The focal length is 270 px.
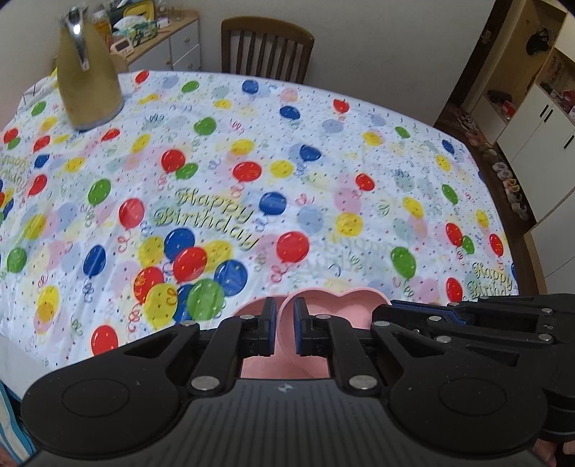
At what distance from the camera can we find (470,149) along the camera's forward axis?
6.570 ft

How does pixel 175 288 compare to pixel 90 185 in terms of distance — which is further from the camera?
pixel 90 185

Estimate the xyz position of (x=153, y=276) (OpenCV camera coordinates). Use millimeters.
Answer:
(-166, 47, 312)

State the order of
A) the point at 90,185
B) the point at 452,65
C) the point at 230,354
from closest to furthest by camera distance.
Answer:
the point at 230,354
the point at 90,185
the point at 452,65

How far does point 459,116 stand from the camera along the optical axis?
2.24 metres

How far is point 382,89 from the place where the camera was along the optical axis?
112.9cm

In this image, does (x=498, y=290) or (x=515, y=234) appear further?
(x=515, y=234)

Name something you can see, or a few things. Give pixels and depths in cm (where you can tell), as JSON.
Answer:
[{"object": "table", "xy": [322, 151], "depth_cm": 46.8}, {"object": "pink heart-shaped bowl", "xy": [338, 305]}, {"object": "wooden chair", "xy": [266, 50], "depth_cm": 102.0}, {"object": "tan kettle", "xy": [85, 79], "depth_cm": 34.4}]

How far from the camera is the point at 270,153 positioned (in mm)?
447

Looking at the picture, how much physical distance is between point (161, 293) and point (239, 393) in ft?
0.93

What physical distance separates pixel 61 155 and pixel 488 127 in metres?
3.21

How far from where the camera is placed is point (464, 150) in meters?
0.57

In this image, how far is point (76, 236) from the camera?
319 mm

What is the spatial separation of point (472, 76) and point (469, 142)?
92.9 cm

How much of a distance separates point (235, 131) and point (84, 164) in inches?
11.63

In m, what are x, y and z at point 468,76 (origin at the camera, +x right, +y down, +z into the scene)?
(2.075, -1.836, 2.068)

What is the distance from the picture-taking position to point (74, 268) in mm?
294

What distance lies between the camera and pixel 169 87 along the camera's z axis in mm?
524
